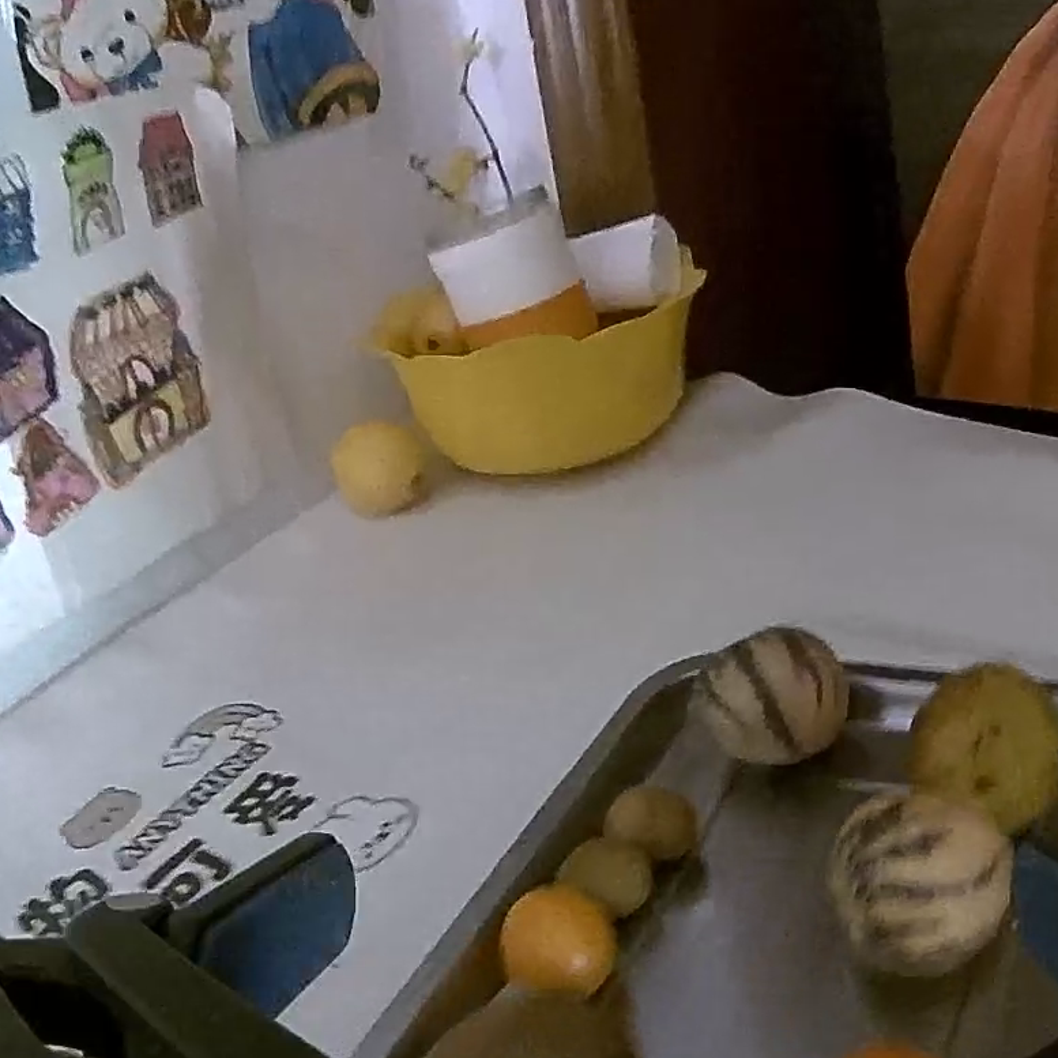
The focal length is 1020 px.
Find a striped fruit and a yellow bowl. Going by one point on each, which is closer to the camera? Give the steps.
Striped fruit: pixel (915, 866), depth ≈ 25.1 cm
Yellow bowl: pixel (530, 406), depth ≈ 55.2 cm
Comparison: 25.1 < 55.2
Closer to the camera: striped fruit
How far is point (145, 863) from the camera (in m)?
0.357
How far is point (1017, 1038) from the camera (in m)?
0.245
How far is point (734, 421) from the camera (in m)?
0.637
